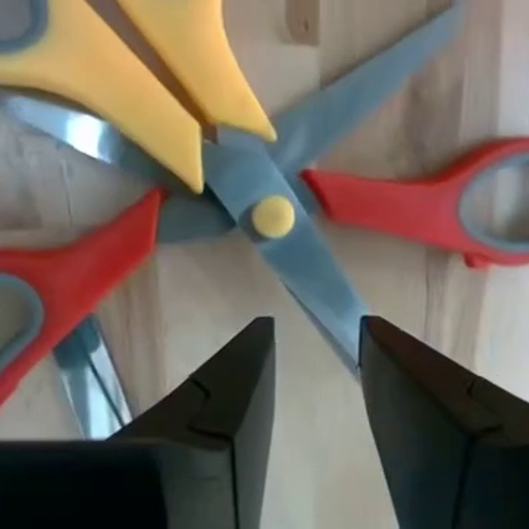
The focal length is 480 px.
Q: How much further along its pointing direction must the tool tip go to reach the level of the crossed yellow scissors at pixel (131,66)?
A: roughly 14 mm
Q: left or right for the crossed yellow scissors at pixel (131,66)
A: left
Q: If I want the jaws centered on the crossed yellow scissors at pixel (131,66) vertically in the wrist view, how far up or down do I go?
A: up: 59 mm
